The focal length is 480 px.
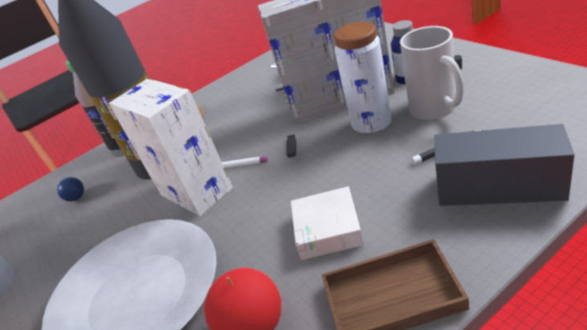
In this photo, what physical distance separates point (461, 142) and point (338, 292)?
218mm

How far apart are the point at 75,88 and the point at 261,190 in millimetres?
362

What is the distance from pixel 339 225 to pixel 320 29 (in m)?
0.31

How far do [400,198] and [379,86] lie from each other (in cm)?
16.7

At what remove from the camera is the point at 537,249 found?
489 millimetres

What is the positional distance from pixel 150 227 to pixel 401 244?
1.083 ft

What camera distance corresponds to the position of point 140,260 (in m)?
0.62

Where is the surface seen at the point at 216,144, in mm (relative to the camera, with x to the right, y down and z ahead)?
(-127, -34, 804)

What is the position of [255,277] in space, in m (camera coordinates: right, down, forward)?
(-0.037, 0.109, 0.470)

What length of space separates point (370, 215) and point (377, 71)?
0.20 m

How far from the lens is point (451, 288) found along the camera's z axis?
0.48 meters

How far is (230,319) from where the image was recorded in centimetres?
44.6

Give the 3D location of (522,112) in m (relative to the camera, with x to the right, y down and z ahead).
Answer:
(0.315, -0.072, 0.664)

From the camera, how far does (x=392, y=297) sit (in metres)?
0.49

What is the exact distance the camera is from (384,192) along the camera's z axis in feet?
2.00

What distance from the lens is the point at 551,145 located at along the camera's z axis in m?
0.51

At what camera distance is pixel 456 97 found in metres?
0.65

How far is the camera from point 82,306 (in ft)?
1.91
